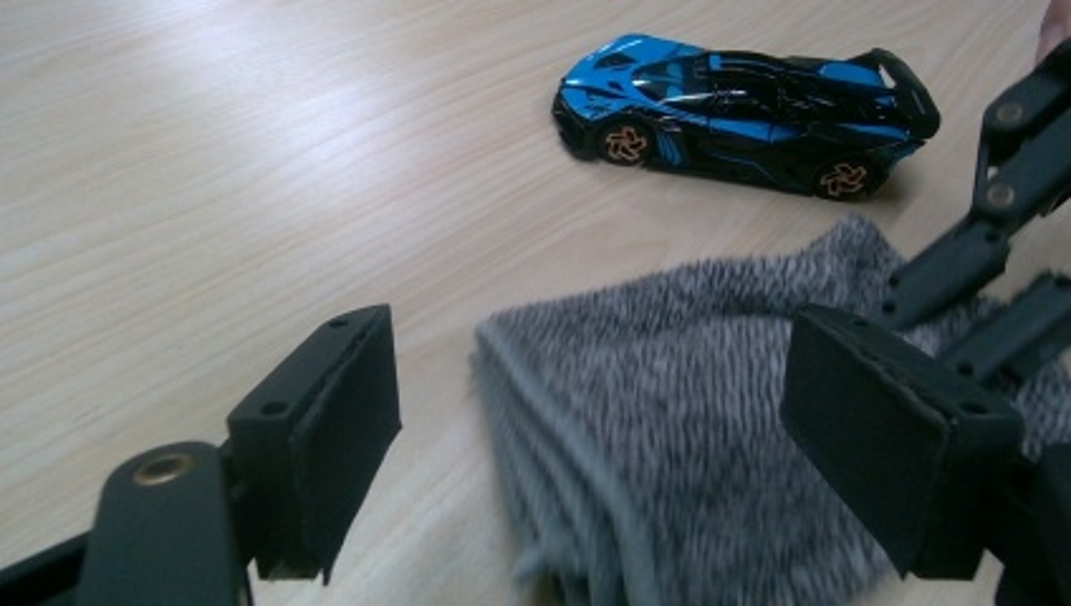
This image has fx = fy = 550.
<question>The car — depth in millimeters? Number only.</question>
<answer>214</answer>
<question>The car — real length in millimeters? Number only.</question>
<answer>148</answer>
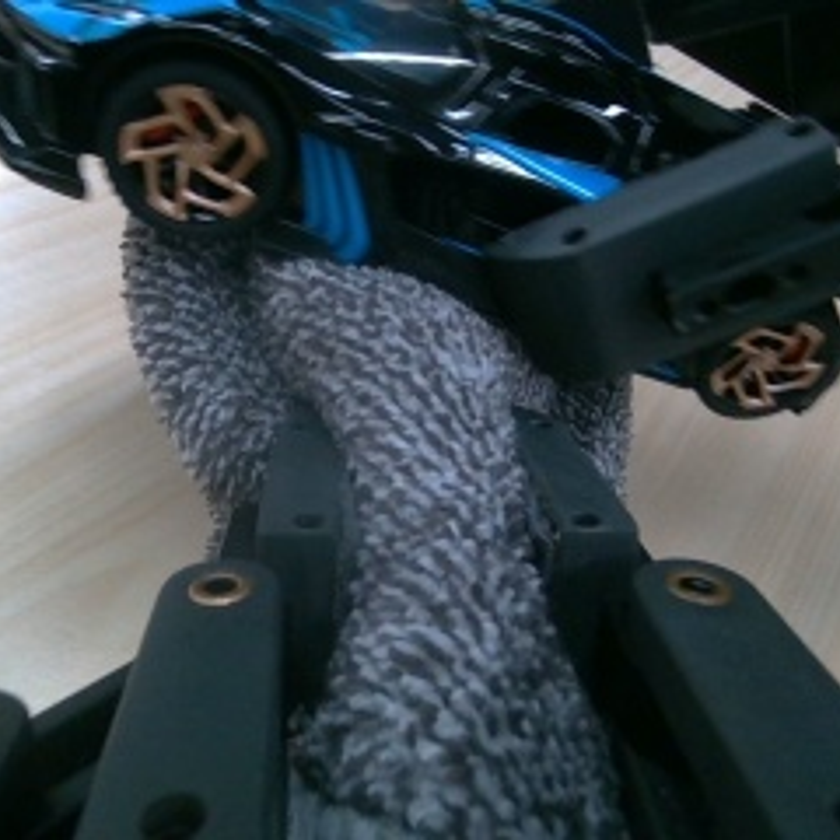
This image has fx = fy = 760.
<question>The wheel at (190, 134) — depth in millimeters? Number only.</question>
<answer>90</answer>
